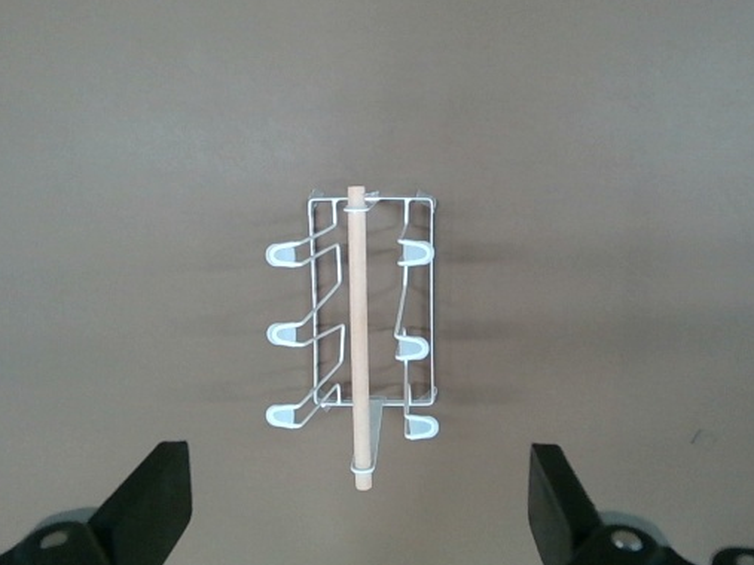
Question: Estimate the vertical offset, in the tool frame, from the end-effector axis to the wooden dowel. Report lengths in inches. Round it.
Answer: 3 up

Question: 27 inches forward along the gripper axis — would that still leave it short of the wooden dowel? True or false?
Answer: False.

